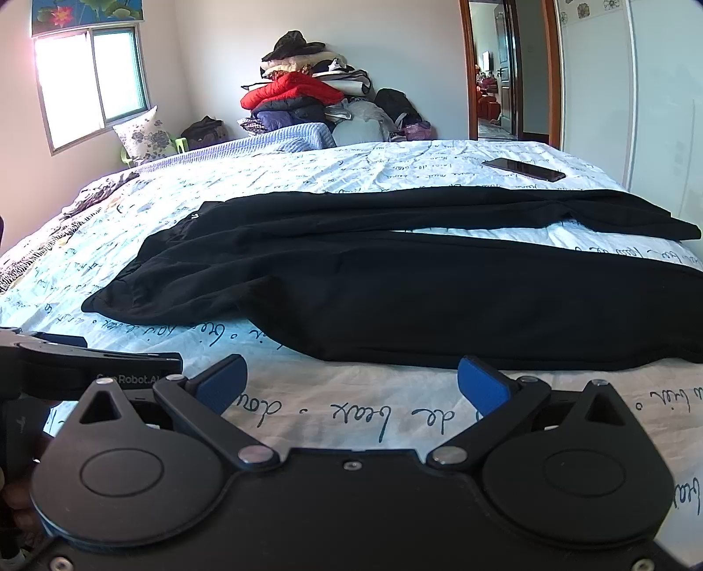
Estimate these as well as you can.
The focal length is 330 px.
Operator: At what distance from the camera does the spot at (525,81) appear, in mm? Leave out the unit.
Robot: 2156
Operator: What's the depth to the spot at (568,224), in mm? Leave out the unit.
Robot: 286
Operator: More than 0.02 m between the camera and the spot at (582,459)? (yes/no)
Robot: yes
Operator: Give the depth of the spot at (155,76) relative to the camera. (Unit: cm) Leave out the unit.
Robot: 157.8
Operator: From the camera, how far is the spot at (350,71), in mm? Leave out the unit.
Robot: 1815
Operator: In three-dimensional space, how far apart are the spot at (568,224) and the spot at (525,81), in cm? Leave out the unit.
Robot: 290.6
